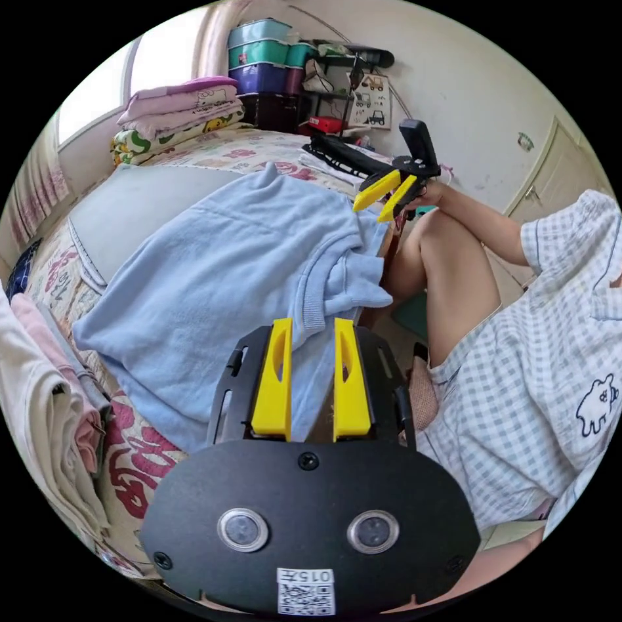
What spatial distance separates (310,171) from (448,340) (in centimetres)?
69.3

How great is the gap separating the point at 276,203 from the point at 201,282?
258 millimetres

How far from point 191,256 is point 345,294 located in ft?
0.88

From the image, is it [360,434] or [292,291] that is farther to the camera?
[292,291]

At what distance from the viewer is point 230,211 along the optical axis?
1.134 ft

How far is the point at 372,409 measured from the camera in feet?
0.21

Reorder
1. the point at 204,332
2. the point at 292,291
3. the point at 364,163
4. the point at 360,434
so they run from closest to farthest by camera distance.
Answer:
the point at 360,434 < the point at 204,332 < the point at 292,291 < the point at 364,163

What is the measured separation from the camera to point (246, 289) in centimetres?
25.5

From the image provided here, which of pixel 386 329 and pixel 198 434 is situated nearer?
pixel 198 434

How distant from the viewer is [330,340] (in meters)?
0.23

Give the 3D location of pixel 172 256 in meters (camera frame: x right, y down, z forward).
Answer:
(-0.248, -0.100, 0.267)

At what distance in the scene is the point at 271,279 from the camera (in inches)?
10.62

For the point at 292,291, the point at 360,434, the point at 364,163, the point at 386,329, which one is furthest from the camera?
the point at 386,329

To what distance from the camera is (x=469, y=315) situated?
0.31 m

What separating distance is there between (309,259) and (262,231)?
11.0 cm

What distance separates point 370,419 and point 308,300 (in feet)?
0.68

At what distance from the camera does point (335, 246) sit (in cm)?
32.9

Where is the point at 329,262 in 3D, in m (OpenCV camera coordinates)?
(0.032, -0.081, 0.304)

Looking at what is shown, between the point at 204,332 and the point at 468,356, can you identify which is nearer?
the point at 204,332

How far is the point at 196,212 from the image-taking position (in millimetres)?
336

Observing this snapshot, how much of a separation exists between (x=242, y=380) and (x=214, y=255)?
0.894 feet

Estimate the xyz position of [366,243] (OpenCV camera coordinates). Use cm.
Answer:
(11.1, -13.6, 34.8)

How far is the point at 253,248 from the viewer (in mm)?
297
